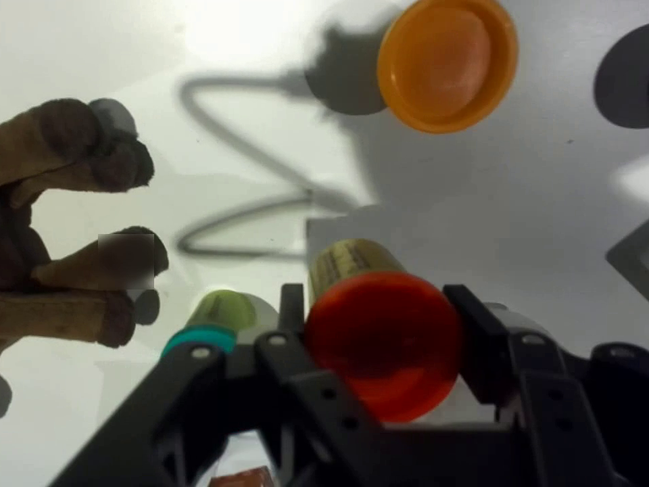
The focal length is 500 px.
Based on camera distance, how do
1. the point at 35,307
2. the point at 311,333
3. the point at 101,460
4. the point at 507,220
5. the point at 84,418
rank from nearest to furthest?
the point at 101,460, the point at 311,333, the point at 35,307, the point at 507,220, the point at 84,418

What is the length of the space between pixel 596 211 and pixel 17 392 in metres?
0.38

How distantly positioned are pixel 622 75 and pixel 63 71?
0.27 meters

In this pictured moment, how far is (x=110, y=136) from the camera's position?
0.24 metres

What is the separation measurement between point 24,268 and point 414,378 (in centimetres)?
22.1

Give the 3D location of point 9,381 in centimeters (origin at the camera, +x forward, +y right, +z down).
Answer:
(32.4, -21.6, 9.5)

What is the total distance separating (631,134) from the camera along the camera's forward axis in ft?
0.85

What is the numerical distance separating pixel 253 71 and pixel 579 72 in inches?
6.12

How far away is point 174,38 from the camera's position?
235 millimetres

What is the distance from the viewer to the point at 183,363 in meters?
0.11

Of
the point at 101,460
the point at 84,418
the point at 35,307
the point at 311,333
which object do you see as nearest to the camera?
the point at 101,460

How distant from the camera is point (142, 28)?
0.23 meters

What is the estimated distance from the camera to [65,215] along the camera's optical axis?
273 millimetres

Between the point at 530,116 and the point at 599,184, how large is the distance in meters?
0.06

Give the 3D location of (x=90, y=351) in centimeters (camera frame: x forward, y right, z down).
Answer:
(31.4, -15.3, 7.1)

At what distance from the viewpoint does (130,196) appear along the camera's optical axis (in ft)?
0.88

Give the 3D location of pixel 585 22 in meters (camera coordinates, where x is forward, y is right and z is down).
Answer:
(0.237, 0.118, -0.101)

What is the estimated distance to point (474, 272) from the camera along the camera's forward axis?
0.29m

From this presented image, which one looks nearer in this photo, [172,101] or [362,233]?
[172,101]

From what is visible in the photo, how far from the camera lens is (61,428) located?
13.47 inches

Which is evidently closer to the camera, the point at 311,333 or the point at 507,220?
the point at 311,333

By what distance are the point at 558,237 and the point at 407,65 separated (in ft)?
0.48

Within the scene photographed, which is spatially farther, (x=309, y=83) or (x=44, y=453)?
(x=44, y=453)
